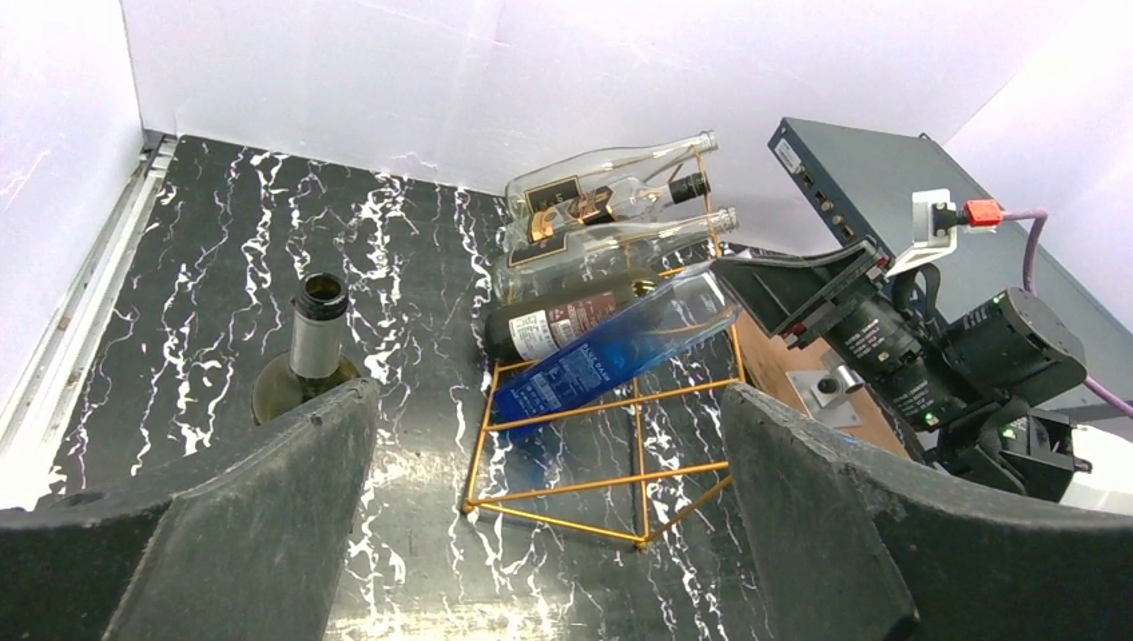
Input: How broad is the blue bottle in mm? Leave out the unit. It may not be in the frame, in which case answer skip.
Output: 59
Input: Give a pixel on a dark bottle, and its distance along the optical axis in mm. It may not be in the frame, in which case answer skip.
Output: column 575, row 314, 624 mm
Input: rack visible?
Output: yes
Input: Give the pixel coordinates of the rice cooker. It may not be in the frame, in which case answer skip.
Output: skip
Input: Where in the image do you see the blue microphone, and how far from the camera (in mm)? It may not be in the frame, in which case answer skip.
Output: skip
